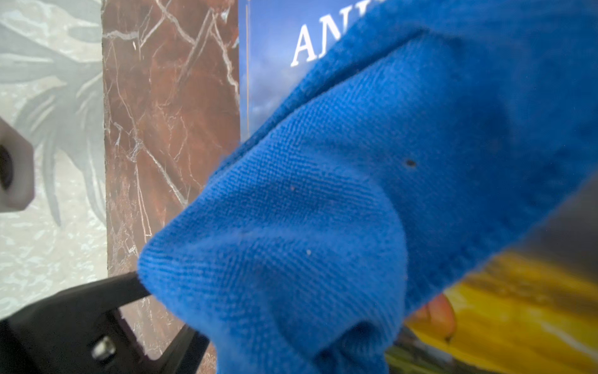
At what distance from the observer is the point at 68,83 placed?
0.866 ft

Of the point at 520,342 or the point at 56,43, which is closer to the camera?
the point at 520,342

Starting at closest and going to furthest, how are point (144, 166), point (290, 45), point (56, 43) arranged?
point (290, 45)
point (144, 166)
point (56, 43)

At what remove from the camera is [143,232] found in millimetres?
226

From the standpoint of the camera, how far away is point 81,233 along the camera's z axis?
1.040ft

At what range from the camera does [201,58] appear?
13.8 cm

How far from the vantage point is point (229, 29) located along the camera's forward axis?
121 mm

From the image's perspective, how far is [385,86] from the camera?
67mm

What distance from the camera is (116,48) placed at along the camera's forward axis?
220mm

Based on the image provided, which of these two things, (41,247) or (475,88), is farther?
(41,247)

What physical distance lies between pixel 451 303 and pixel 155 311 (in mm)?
274

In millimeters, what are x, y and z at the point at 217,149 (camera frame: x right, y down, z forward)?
(-54, -23, 138)

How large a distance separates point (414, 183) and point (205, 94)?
134mm

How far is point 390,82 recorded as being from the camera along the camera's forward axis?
0.067 meters

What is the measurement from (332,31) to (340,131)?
1.58 inches

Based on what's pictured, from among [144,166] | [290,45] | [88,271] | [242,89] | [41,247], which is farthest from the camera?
[88,271]

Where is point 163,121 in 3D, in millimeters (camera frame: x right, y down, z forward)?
(-115, -51, 177)

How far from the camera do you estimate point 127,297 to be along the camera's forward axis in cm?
8.4

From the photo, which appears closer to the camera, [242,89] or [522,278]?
[522,278]

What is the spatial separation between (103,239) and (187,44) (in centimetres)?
35.8

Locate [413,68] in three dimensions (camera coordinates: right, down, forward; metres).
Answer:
(0.034, -0.033, 0.065)

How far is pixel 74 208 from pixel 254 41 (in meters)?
0.379
